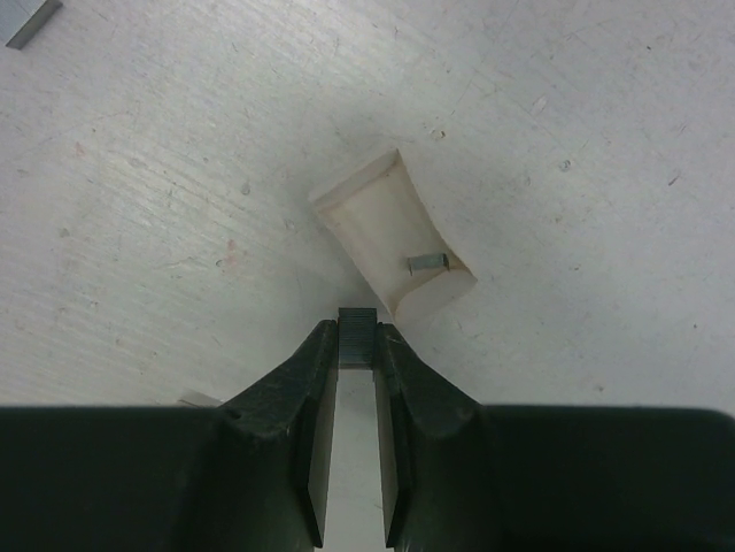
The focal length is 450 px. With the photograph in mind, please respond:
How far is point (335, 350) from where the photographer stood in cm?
12.8

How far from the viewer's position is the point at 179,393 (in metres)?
0.165

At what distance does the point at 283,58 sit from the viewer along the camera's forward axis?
13.0 cm

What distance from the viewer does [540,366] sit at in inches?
6.67

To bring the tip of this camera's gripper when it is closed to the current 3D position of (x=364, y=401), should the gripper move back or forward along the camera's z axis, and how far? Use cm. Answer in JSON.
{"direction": "forward", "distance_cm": 2.1}

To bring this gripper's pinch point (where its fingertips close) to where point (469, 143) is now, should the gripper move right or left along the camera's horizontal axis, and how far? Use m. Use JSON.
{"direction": "right", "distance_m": 0.035}

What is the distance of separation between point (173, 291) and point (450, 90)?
11.0 cm

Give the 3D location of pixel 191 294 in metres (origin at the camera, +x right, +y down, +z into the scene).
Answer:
(-0.059, 0.007, 0.152)

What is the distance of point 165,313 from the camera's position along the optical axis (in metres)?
0.154

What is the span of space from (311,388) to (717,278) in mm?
158

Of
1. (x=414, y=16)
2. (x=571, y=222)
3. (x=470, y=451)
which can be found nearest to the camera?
(x=470, y=451)

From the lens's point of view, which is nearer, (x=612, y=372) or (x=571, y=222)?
(x=571, y=222)

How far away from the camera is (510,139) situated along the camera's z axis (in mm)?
141

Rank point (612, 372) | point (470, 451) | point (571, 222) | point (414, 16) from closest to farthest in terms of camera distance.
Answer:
point (470, 451) < point (414, 16) < point (571, 222) < point (612, 372)

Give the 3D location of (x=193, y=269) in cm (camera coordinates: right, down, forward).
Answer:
(-5.7, -0.2, 15.0)

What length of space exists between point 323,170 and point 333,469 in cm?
11.7

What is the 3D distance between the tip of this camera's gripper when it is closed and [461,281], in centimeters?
4.0

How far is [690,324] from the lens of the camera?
167mm

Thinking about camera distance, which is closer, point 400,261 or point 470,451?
point 470,451

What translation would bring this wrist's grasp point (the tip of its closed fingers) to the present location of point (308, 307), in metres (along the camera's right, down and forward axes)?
(-0.017, -0.007, 0.007)

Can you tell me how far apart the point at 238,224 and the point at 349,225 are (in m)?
0.036

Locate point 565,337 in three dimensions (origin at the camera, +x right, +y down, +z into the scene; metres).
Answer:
(0.074, 0.023, 0.166)

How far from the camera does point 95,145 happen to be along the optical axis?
0.135 meters

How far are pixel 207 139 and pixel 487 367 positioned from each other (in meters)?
0.124

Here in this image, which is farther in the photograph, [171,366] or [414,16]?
[171,366]

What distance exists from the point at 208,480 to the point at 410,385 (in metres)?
0.060

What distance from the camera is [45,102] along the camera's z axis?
0.130 metres
